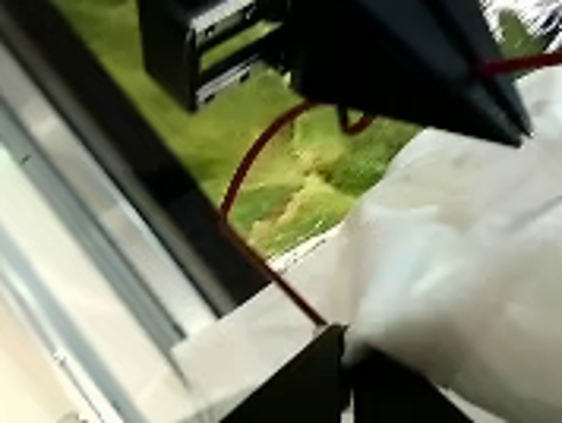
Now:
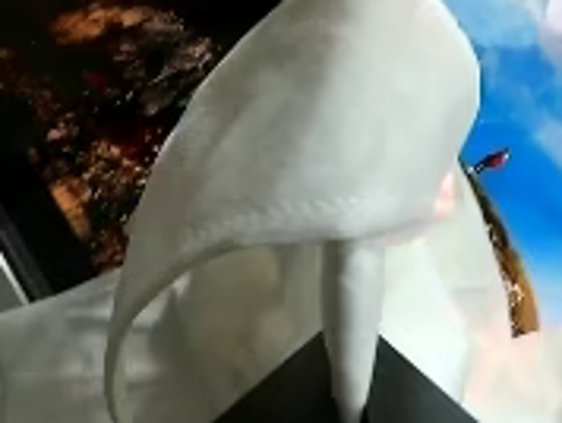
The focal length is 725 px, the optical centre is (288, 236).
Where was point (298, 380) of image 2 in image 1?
on the gripper
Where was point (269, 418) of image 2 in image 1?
on the gripper
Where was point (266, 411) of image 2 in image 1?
on the gripper
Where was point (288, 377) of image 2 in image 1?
on the gripper
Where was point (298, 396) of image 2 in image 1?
on the gripper
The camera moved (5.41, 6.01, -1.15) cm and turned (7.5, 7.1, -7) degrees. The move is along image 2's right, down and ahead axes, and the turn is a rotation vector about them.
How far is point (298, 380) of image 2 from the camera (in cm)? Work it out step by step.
Match in image 1: it moves with the camera, so can't triangulate
Depth ≈ 13.2 cm
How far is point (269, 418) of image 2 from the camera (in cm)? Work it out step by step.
Match in image 1: it moves with the camera, so can't triangulate
Depth ≈ 11.6 cm
